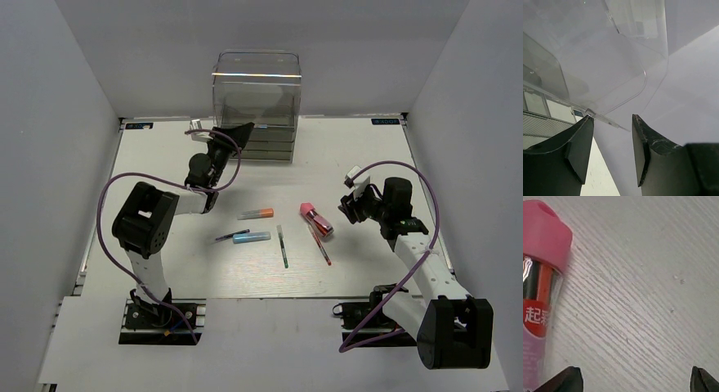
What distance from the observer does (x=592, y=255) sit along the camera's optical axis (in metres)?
0.273

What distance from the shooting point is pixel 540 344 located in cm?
22.3

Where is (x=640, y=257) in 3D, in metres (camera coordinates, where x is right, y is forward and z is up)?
(0.014, 0.276, 0.025)

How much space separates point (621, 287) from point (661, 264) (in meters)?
0.034

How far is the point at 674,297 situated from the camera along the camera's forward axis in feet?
0.891

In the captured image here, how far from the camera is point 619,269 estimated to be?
0.273 metres

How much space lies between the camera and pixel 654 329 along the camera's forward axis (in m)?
0.264

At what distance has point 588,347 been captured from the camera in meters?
0.257

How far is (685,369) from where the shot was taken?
25.9 centimetres

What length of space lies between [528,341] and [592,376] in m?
0.055

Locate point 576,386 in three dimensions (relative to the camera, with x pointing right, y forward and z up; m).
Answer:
(-0.016, 0.141, -0.034)

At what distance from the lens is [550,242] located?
235mm

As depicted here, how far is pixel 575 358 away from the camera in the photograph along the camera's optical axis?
0.254 metres

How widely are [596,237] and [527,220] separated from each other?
0.056 m

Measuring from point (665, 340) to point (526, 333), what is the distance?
0.095 m

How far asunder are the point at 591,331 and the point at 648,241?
0.250ft

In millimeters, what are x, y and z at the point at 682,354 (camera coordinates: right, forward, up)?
(43, 262, -42)

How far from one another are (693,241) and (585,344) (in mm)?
108
